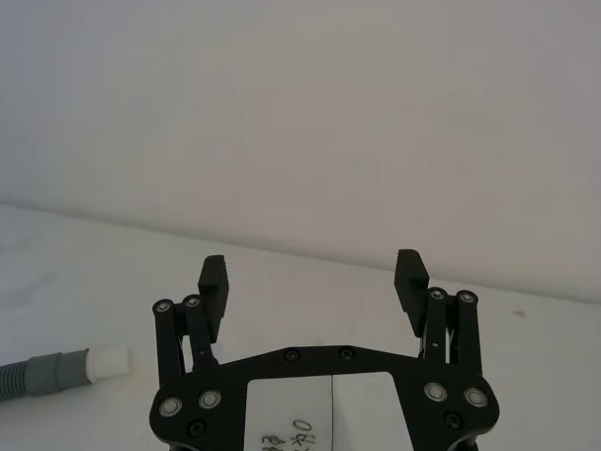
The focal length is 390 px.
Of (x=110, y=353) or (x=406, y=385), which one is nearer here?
(x=406, y=385)

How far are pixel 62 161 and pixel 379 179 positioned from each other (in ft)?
1.312

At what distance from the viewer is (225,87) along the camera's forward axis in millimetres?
388

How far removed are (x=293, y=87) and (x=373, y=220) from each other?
169 mm

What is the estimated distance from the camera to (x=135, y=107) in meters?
0.434

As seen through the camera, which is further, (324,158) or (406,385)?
(324,158)

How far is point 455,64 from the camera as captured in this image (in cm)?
33.6

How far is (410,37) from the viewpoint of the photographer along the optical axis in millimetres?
329

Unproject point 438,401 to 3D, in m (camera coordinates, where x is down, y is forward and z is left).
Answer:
(0.048, 0.106, -0.037)

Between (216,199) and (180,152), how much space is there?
0.224 feet

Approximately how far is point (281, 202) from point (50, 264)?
0.262 m

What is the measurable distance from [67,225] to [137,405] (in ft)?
0.976

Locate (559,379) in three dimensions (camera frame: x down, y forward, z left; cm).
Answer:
(13.3, 33.9, -22.5)

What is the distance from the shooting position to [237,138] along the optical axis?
1.364ft

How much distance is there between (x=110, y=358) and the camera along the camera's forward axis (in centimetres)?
29.9

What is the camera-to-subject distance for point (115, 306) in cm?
36.8

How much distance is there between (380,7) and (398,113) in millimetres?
91

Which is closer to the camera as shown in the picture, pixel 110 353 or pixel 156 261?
pixel 110 353

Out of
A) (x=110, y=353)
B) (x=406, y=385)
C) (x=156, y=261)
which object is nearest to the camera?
(x=406, y=385)

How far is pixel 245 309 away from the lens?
0.384m

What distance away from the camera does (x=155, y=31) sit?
381 millimetres

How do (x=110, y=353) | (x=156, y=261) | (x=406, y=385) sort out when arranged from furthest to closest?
(x=156, y=261)
(x=110, y=353)
(x=406, y=385)

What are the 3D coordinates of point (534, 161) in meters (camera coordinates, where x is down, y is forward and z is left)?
(-0.060, 0.368, -0.220)
